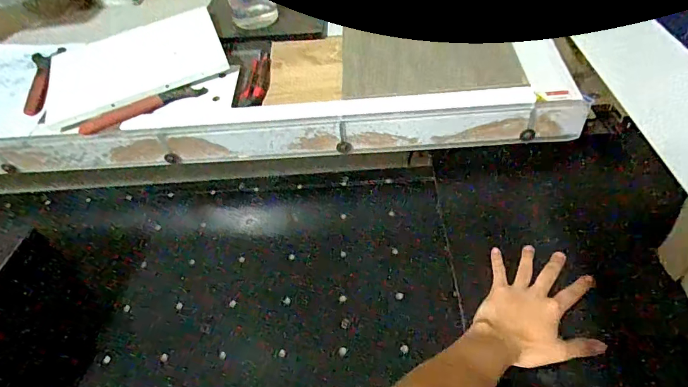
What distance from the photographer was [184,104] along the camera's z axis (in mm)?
718

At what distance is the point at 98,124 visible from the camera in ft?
2.222

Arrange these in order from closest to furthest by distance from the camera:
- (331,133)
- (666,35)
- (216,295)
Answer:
1. (666,35)
2. (216,295)
3. (331,133)

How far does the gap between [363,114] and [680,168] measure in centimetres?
41.1

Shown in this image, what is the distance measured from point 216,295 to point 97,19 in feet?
2.519

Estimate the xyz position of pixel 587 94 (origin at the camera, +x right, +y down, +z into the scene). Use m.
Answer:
(0.424, -0.172, 0.739)

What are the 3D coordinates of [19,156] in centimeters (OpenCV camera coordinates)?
(-52.9, -6.0, 69.2)

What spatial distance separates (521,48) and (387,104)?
28.0cm

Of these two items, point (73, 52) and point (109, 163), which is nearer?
point (109, 163)

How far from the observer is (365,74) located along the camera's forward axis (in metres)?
0.719

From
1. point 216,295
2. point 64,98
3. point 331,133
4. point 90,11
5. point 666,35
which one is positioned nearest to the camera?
point 666,35

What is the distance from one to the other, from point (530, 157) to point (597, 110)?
0.441ft

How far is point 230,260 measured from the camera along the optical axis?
653 millimetres

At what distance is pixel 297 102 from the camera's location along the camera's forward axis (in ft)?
2.341

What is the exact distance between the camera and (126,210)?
0.759 m

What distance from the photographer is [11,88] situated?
2.586 feet

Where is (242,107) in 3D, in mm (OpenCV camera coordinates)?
(-169, -144, 706)

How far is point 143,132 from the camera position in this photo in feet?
2.276

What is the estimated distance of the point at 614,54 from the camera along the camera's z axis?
1.887ft

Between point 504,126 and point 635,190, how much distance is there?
0.672 feet

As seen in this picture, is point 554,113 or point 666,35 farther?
point 554,113

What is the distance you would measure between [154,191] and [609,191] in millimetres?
751

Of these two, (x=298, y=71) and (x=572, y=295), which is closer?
(x=572, y=295)
